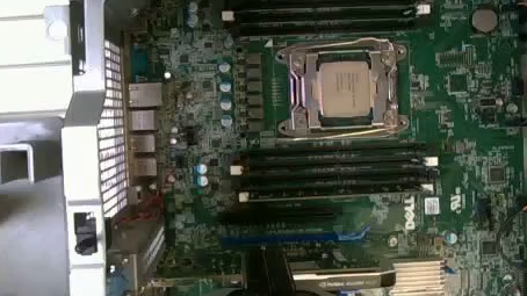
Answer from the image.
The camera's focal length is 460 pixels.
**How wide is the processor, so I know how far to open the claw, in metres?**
0.038m

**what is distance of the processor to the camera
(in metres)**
0.350m

